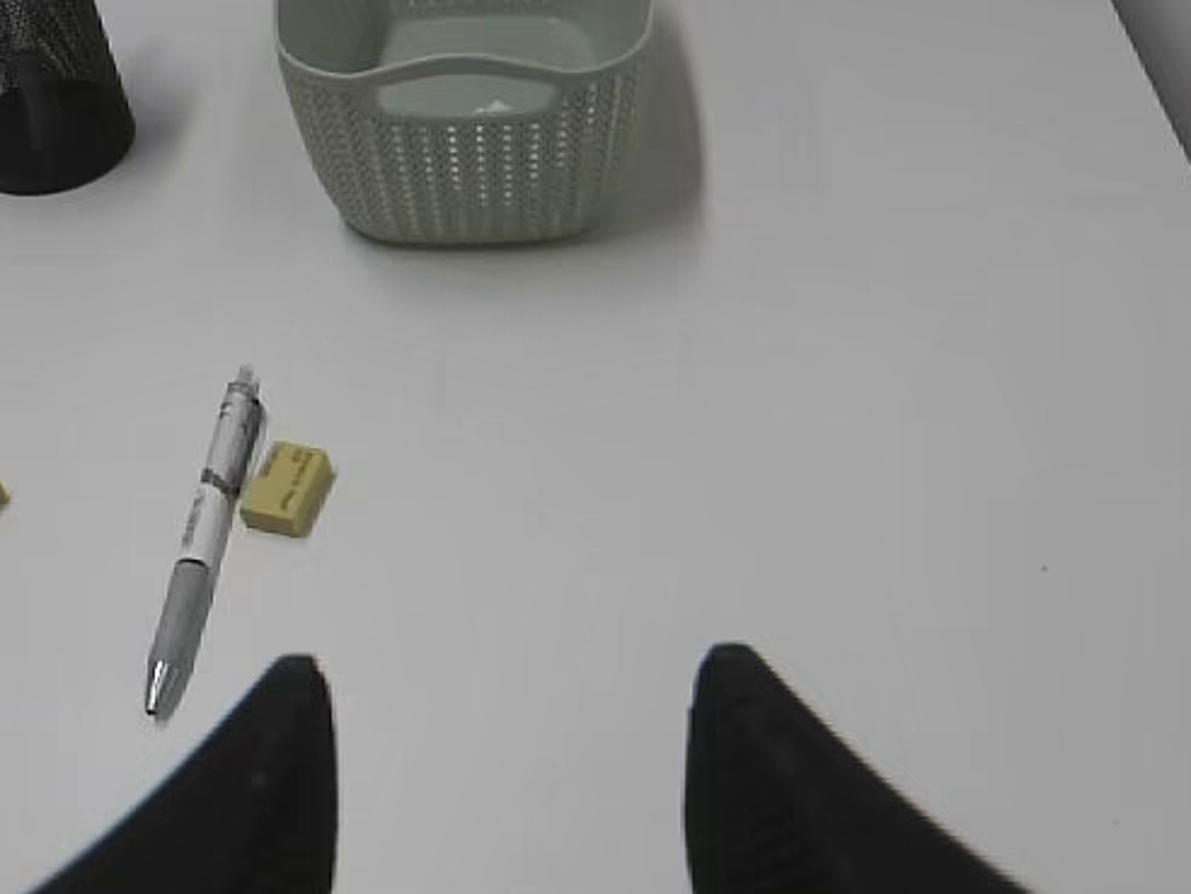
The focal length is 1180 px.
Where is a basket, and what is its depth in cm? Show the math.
Location: (461, 161)
Endpoints: (291, 100), (635, 100)
Span in pixels = 635 − 291 = 344 px
Real span ≈ 12.9 cm
Distance = focal length × real span / span in pixels = 1180 × 12.9 / 344 = 44.2 cm
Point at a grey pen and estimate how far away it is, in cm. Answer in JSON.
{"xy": [240, 422], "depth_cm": 43.0}
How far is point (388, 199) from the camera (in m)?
0.472
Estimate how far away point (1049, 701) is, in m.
0.366
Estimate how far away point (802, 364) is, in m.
0.454
